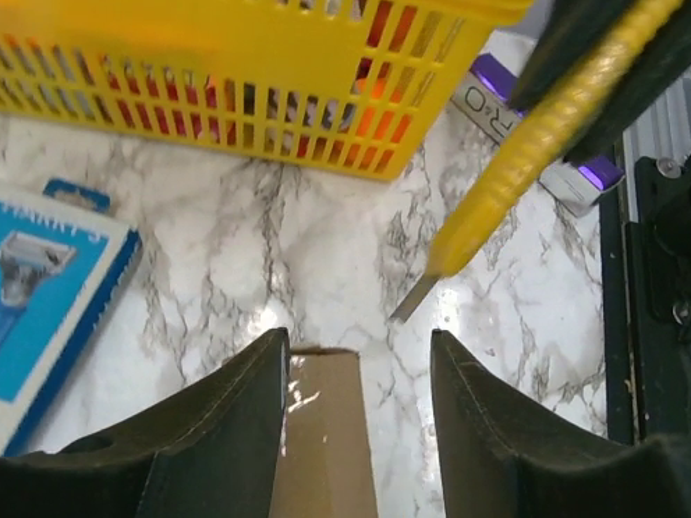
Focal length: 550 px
**Which is farther away in this picture, the spot at pixel <52, 188> or the spot at pixel <475, 127>?**
spot at pixel <475, 127>

**distance camera the spot at pixel <261, 347>
In m, please. Round it. Digits only.**
0.13

**How far from the camera would you say the spot at pixel <121, 11> is? In m, please. Round it. Digits only.**
0.36

**The spot at pixel <413, 404>: more than 0.8 meters from the lens or not?**
no

**which is deeper the spot at pixel <9, 435> or the spot at pixel <424, 417>**
spot at pixel <424, 417>

**In three-dimensional space, how far apart are the spot at pixel <413, 404> and the spot at pixel <261, 347>? In m, please. Round it. Digits only.**
0.32

**how far the spot at pixel <475, 127> from the spot at pixel <424, 417>
In m, please. Round it. Digits only.**
0.32

